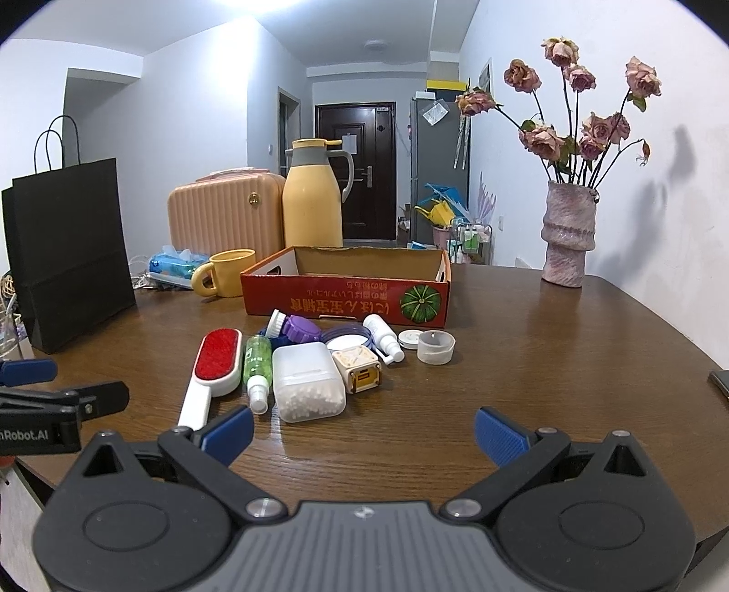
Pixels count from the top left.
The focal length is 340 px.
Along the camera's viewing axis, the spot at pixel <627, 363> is 0.38 m out.
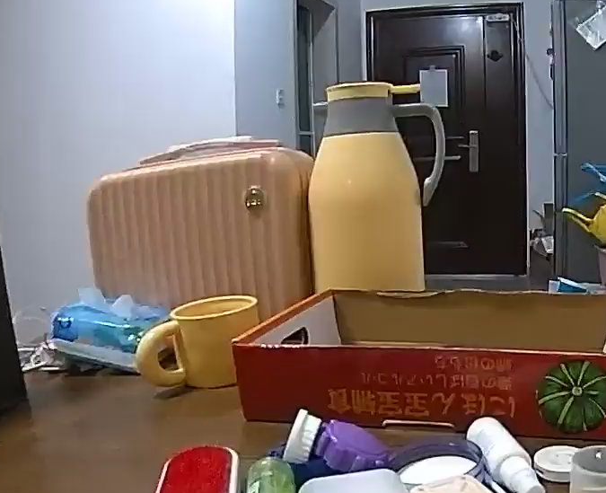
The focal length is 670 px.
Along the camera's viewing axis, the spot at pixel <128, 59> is 3.27 m out.
